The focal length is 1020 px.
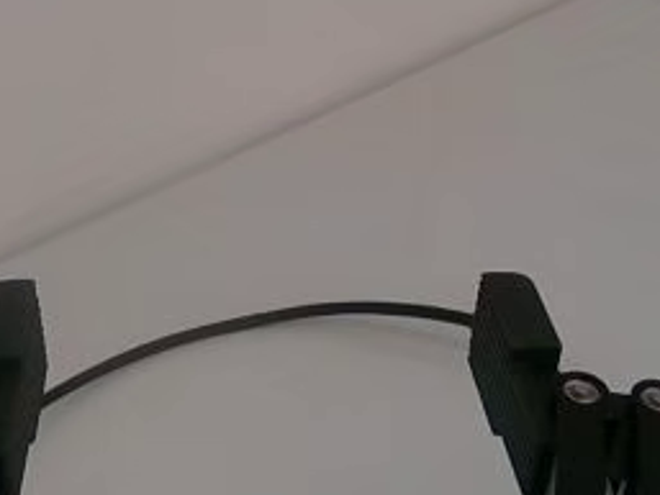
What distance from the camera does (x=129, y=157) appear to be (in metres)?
0.491

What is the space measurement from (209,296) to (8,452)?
28.4cm

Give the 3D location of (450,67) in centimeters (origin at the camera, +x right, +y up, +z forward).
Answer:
(6.8, 10.4, 58.7)

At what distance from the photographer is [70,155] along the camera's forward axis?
47.1 cm

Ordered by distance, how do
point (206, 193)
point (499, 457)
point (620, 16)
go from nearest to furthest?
1. point (499, 457)
2. point (206, 193)
3. point (620, 16)

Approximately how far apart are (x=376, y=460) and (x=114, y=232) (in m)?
0.206

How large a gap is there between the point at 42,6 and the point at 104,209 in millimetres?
105

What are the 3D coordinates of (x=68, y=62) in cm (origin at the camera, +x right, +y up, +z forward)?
(-12.1, 8.5, 45.5)

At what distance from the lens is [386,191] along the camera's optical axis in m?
0.479

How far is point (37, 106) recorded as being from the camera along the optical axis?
17.85 inches

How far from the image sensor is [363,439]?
1.128 ft

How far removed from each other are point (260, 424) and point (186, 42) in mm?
216

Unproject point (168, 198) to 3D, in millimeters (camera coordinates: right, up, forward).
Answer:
(-82, 25, 504)

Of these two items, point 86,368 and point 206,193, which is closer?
point 86,368

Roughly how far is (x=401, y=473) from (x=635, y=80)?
30.1 centimetres

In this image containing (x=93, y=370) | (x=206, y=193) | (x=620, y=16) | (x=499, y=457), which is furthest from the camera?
(x=620, y=16)

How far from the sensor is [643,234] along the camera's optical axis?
1.393 feet

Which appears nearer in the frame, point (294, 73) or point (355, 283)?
point (355, 283)

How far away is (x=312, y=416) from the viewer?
356 millimetres

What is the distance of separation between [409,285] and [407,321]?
0.074 feet

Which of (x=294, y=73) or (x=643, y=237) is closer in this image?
(x=643, y=237)

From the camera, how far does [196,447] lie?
35.2 cm

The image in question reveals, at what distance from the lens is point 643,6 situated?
0.628 metres
